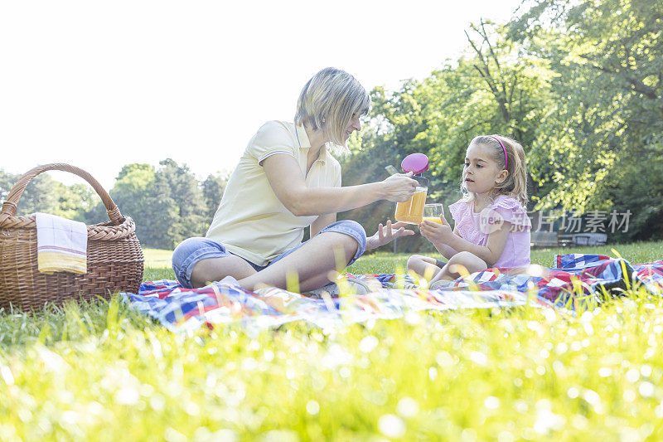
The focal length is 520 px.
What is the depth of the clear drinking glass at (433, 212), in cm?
309.8
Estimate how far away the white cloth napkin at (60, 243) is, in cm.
225.0
